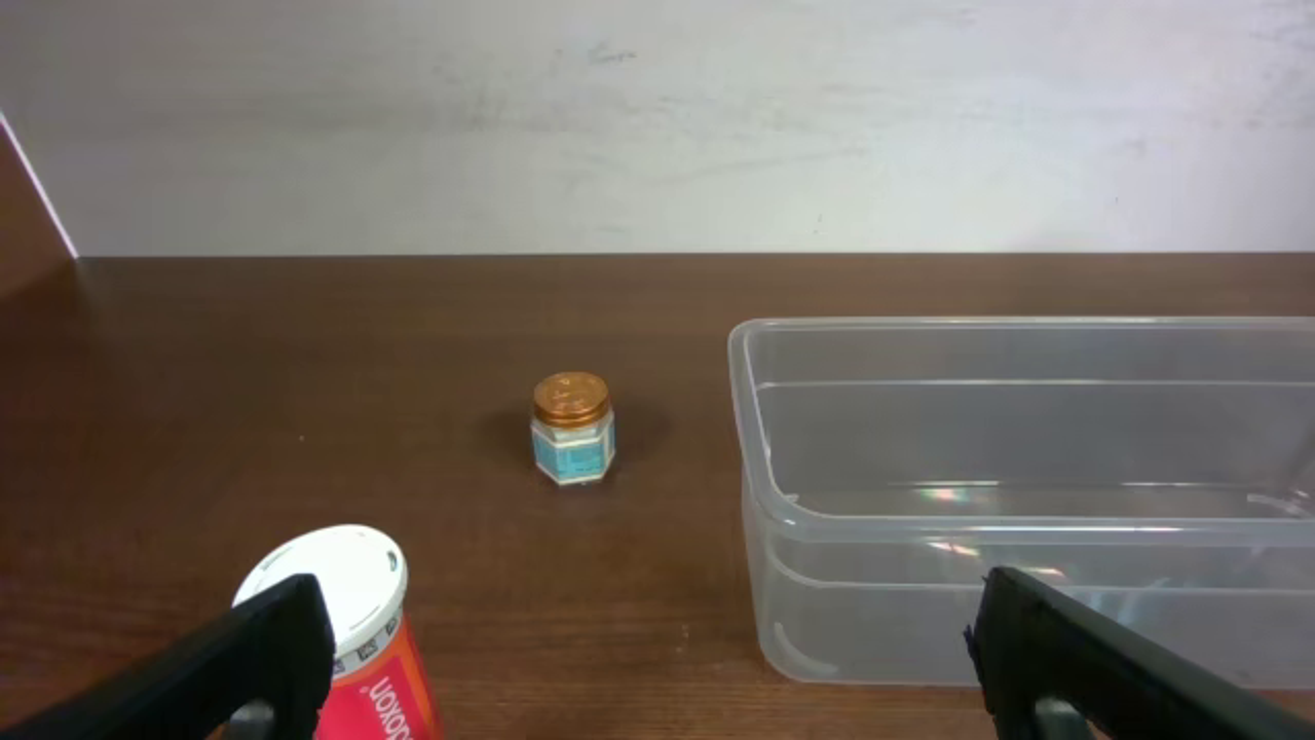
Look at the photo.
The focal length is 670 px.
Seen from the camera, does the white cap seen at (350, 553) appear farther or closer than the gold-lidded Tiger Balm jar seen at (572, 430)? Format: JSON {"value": "closer"}
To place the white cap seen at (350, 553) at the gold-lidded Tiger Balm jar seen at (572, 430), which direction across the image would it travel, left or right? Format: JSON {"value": "right"}
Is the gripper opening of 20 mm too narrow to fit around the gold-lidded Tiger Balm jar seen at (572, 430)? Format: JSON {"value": true}
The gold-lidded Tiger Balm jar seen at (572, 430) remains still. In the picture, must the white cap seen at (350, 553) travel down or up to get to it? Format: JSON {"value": "up"}
